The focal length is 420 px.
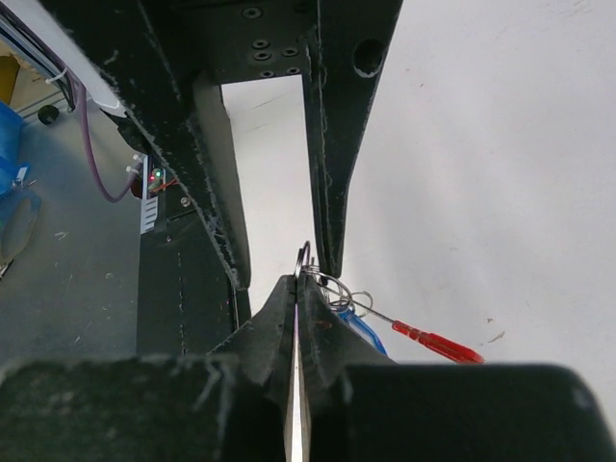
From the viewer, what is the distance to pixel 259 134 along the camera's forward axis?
1.928ft

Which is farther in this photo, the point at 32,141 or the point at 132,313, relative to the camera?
the point at 32,141

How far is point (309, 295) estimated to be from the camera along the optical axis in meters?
0.118

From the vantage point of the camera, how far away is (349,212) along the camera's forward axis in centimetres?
48.1

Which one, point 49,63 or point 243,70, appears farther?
point 49,63

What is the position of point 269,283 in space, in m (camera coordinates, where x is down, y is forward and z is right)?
(0.060, 0.472, -0.045)

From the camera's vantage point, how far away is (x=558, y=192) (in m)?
0.412

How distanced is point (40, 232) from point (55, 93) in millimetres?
339

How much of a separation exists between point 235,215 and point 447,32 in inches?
20.75

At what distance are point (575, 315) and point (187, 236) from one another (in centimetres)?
43.7

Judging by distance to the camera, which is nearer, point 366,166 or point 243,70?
point 243,70

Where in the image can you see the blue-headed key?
[367, 328]

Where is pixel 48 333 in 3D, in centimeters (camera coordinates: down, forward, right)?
(14.0, 55.6, -35.5)

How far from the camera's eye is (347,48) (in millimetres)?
97

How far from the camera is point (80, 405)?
3.1 cm

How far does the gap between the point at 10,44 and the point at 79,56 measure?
42.8 centimetres

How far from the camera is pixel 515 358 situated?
360 mm

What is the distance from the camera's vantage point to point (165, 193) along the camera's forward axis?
59.2 cm
